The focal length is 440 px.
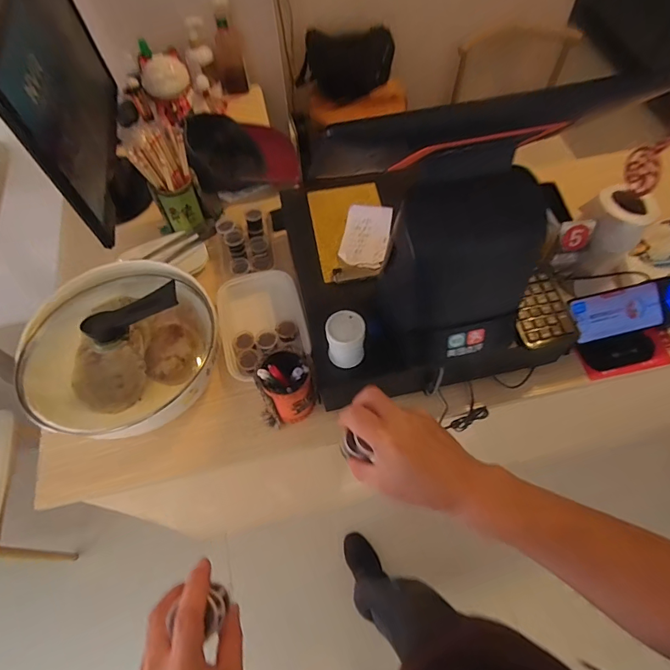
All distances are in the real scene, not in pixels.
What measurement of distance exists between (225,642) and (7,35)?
0.80 m

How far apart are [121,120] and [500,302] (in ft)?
3.29

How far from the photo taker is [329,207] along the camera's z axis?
0.80 m

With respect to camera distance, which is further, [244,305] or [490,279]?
[244,305]

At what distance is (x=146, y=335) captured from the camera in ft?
2.48

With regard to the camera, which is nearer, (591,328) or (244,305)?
(591,328)

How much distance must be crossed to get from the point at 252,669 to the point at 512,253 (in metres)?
1.21

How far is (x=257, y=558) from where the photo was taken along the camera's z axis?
48.37 inches

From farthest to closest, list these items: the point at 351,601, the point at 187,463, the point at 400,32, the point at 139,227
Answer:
the point at 400,32
the point at 351,601
the point at 187,463
the point at 139,227

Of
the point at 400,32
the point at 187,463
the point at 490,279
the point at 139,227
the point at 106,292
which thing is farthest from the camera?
the point at 400,32

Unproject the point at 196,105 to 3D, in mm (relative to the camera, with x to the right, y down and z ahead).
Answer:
(-299, -494, 971)

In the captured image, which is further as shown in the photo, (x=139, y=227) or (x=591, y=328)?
(x=139, y=227)

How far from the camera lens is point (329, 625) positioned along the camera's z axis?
3.864ft

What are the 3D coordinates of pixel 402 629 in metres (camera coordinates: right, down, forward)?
(0.132, 0.580, 0.831)

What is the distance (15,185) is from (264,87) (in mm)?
847

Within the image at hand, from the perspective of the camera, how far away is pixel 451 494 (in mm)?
377

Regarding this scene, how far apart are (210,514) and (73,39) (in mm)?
1109

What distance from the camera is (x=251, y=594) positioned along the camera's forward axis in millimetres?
1197

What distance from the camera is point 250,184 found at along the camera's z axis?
3.201ft

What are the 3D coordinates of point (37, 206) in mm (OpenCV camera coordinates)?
(-948, -406, 1413)

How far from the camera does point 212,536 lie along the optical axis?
121.0cm

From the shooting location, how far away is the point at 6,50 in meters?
0.61

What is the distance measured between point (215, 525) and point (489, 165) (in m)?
1.12
